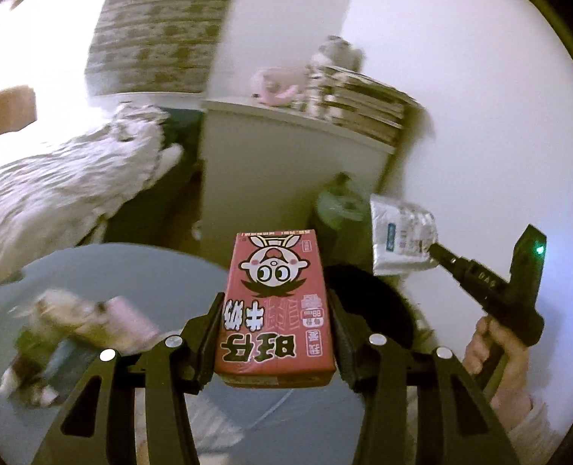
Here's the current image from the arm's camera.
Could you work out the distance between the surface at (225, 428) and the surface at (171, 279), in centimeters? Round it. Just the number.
20

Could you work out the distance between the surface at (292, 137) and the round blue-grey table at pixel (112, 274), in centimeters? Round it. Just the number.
55

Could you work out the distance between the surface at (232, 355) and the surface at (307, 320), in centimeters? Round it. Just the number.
3

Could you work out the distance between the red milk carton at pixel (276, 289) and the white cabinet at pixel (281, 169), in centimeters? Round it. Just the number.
60

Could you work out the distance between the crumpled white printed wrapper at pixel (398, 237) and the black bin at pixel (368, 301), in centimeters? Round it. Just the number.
28

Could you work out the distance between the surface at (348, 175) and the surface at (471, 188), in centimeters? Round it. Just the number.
35

